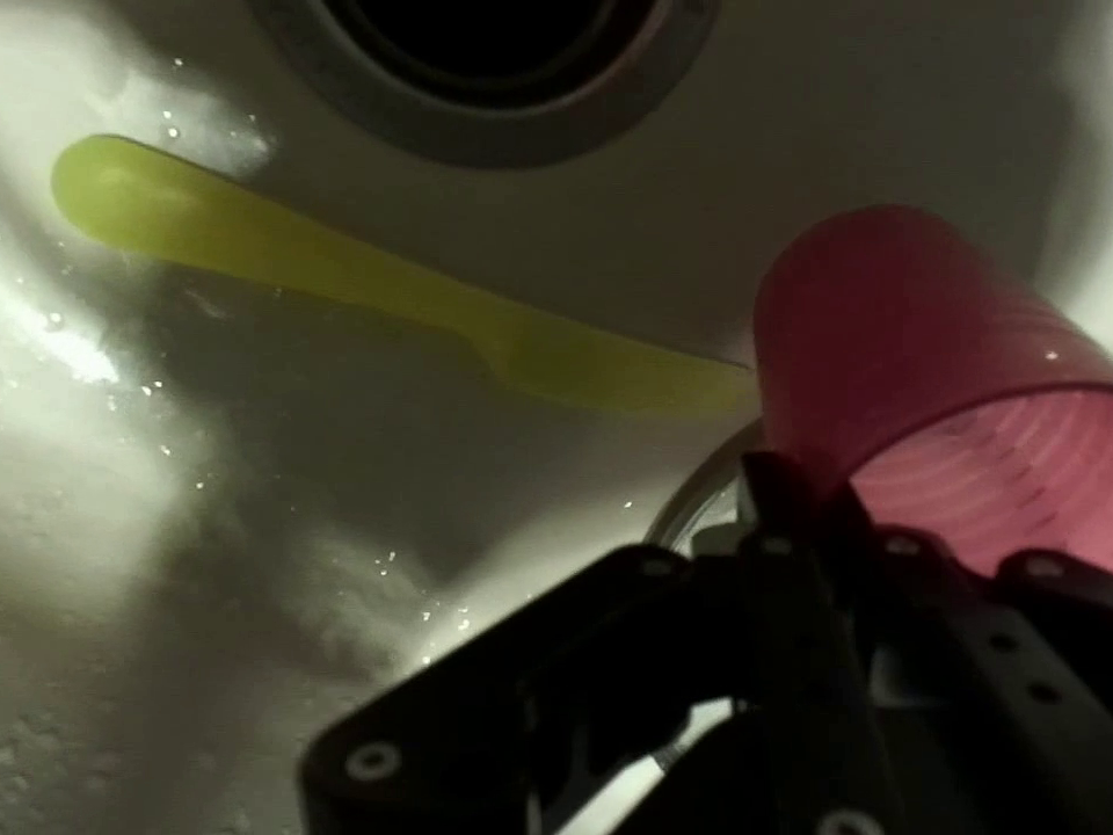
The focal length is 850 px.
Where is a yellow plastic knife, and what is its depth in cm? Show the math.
Location: (348, 268)
Edge pixels: (52, 168), (721, 415)
Apparent size = sqrt((721 - 52)^2 + (415 - 168)^2) = 713 px
Physical size ≈ 17.0 cm
Distance = focal length * physical size / apparent size = 850 * 17.0 / 713 = 20.3 cm
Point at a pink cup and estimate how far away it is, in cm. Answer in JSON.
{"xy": [892, 313], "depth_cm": 15.0}
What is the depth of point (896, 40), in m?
0.22
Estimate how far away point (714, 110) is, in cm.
21.5
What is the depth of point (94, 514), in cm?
19.8
